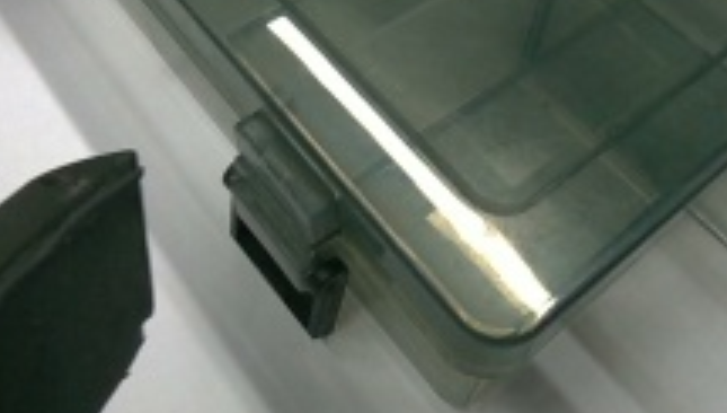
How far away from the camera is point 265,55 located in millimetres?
113

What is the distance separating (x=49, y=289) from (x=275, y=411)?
7.2cm

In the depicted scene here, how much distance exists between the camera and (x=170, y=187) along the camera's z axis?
15.3 centimetres

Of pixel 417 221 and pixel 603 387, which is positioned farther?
pixel 603 387

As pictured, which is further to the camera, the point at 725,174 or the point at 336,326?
the point at 336,326

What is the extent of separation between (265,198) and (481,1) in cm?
4.9

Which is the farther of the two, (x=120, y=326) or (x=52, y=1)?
(x=52, y=1)

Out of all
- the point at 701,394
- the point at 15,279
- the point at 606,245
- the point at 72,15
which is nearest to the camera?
the point at 15,279

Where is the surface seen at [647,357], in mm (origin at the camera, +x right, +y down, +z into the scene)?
(54, 28, 138)

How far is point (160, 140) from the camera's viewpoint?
0.159 meters

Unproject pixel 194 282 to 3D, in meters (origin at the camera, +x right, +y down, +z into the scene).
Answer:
(-0.032, 0.014, 0.144)

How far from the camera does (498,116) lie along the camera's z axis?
0.109m

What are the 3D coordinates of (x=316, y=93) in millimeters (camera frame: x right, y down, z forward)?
(-7, -17, 110)

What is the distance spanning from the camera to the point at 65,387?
0.072 metres

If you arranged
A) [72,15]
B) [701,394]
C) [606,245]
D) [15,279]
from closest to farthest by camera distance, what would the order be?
[15,279], [606,245], [701,394], [72,15]

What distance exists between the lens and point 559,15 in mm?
121

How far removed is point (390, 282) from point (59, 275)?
0.161ft

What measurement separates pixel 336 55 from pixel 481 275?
0.041m

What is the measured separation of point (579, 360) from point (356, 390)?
4.2 centimetres

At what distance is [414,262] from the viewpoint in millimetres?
99

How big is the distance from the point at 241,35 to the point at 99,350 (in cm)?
5.6

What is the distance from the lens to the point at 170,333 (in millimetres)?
139

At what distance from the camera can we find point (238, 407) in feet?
0.438
